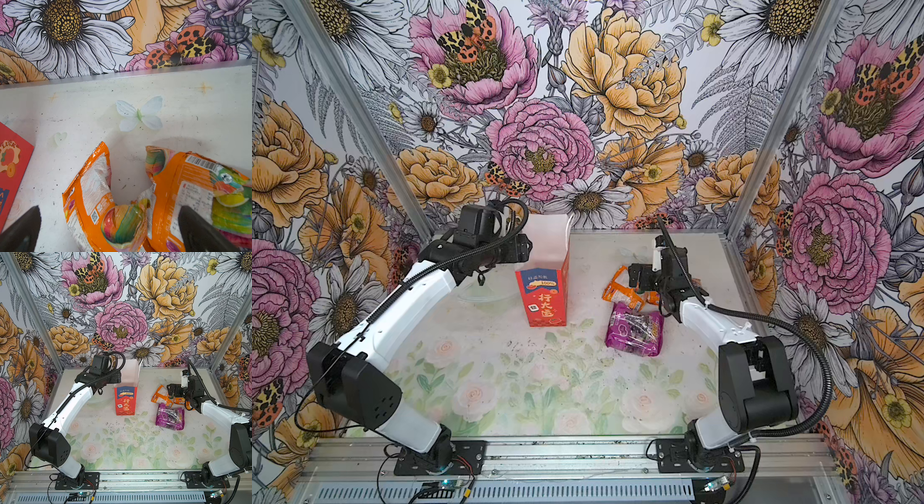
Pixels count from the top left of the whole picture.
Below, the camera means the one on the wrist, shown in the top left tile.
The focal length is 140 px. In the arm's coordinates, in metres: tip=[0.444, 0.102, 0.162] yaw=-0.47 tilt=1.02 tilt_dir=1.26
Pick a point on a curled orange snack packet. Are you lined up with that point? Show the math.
Curled orange snack packet: at (93, 196)
Spot straight below the gripper: (124, 217)
Error right in the image: about -0.041 m
Error up in the image: about 0.023 m
Image right, in the arm's axes = (cos(yaw), sin(yaw)) = (cos(-0.47), sin(-0.47)) = (0.892, -0.453)
Image up, in the arm's axes = (-sin(yaw), cos(yaw)) = (0.453, 0.892)
Move = error right * image right + error up * image up = -0.041 * (0.892, -0.453) + 0.023 * (0.453, 0.892) = (-0.026, 0.039) m
New position = tip + move = (0.444, 0.102) + (-0.026, 0.039) = (0.418, 0.141) m
Distance to move = sqrt((-0.026)^2 + 0.039^2) = 0.047 m
Lined up (within 0.02 m)? 0.047 >= 0.02, so no
